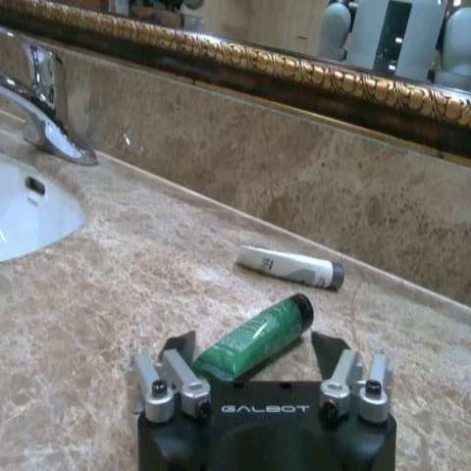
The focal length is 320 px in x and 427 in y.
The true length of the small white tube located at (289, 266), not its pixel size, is 11 cm.
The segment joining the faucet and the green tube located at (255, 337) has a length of 46 cm.
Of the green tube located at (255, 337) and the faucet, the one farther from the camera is the faucet.
